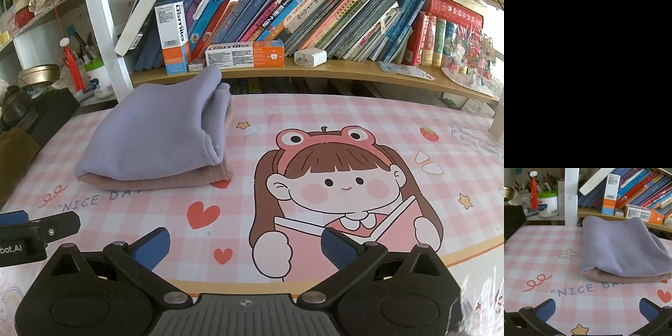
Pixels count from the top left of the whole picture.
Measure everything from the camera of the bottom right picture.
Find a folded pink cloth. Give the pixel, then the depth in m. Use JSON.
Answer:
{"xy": [632, 279], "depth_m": 0.242}

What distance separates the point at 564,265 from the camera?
0.910 ft

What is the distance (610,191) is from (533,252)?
0.295 metres

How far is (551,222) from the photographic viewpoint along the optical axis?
1.632ft

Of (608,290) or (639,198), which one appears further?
(639,198)

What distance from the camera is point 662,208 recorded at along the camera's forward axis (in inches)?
18.04

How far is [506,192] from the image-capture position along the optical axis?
16.26 inches

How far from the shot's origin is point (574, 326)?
169 mm

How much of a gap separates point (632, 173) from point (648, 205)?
5.50 inches

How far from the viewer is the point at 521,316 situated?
0.076 m

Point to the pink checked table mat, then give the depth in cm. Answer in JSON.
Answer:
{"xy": [545, 255], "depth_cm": 30.2}

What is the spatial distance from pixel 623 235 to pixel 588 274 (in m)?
0.135

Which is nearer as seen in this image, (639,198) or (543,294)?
(543,294)

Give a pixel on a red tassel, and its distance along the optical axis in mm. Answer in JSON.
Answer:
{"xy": [534, 192], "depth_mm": 394}

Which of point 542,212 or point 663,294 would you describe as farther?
point 542,212

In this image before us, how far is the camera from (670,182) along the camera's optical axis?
0.375 meters

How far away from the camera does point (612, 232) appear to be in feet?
1.014

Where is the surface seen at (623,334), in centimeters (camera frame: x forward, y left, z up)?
(16.0, -5.2, -12.0)

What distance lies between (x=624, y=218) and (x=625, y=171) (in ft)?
0.601

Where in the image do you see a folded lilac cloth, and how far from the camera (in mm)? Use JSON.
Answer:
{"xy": [619, 247], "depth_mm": 259}

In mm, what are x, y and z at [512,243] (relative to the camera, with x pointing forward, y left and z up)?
(345, 225, 31)
